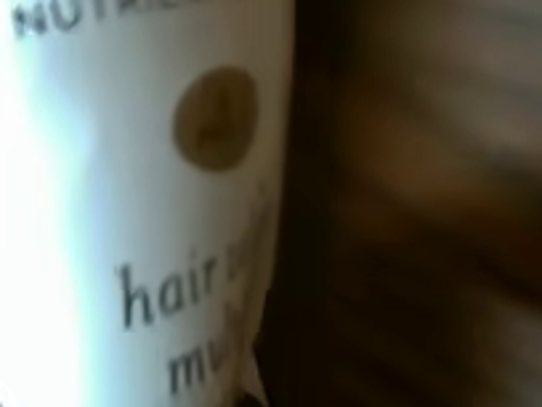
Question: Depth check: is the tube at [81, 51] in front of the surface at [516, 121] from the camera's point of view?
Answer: Yes

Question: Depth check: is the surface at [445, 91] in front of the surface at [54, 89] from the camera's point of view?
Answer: No

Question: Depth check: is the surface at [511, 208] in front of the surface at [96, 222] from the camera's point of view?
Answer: No

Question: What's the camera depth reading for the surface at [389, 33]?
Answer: Looks like 105 mm.

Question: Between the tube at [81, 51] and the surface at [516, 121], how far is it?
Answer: It comes to 56 mm.

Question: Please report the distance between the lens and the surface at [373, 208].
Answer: About 114 mm from the camera.

